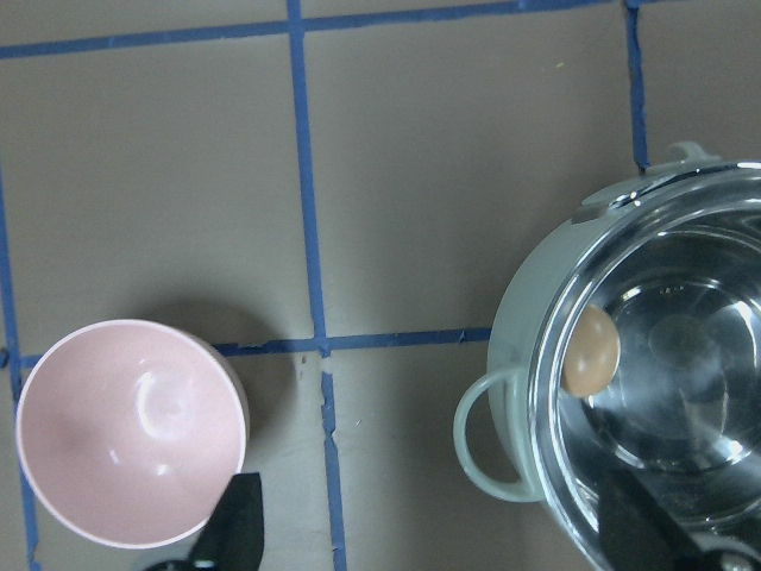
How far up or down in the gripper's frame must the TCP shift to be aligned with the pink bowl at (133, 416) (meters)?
0.067 m down
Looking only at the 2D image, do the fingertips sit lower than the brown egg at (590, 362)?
yes
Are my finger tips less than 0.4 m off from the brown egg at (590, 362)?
yes
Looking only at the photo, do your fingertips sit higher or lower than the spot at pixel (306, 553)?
higher
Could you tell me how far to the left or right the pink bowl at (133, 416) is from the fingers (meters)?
0.201 m left
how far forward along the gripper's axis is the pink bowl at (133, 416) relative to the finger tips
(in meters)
0.243 m
